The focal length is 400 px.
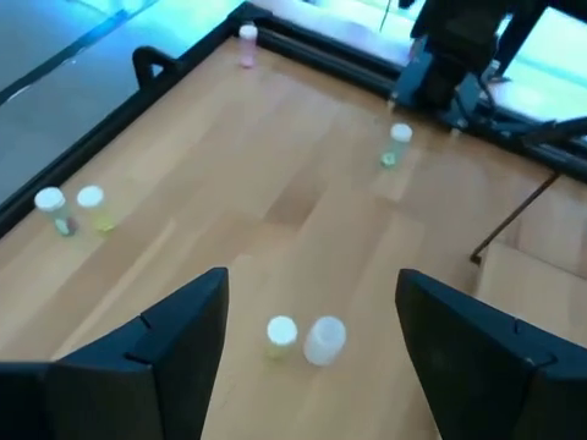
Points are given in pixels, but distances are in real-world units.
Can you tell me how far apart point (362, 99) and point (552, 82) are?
376 mm

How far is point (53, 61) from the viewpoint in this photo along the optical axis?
190.6cm

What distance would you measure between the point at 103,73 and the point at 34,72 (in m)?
0.32

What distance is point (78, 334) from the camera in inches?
15.52

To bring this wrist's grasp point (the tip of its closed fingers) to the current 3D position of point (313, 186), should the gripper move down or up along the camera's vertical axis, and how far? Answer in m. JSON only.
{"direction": "up", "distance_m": 0.065}

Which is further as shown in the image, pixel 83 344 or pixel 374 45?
pixel 374 45

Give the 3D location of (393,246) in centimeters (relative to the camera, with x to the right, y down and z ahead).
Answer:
(12.4, 3.3, 49.9)

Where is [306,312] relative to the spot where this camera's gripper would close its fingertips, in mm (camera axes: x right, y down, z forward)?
(8, 82, 328)

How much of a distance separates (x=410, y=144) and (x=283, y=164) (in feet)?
0.65

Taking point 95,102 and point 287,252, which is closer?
point 287,252

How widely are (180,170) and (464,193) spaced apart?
0.39 m

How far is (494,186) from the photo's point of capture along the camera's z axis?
0.58 meters

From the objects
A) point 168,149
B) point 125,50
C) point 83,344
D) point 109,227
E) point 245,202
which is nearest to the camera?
point 83,344

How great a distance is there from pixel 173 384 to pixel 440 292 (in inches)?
2.38

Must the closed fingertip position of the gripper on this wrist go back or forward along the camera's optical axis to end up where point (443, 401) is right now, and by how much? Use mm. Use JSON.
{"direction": "back", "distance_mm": 26}

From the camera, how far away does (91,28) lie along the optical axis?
6.832 feet

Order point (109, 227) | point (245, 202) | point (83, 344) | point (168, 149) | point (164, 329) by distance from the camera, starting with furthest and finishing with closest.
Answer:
point (168, 149) > point (245, 202) > point (109, 227) > point (83, 344) > point (164, 329)

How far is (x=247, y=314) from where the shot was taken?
42.8 centimetres

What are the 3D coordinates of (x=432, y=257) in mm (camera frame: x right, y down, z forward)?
(172, 46, 498)

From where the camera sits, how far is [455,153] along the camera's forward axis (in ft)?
1.98

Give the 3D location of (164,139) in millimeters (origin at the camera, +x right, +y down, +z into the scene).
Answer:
(-182, -113, 549)

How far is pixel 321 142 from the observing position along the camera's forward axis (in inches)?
22.96

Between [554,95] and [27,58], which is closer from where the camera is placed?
[554,95]

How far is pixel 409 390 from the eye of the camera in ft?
1.33

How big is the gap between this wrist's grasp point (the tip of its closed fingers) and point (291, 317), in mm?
335

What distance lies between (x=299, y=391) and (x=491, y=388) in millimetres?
356

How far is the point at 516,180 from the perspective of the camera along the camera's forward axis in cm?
58.9
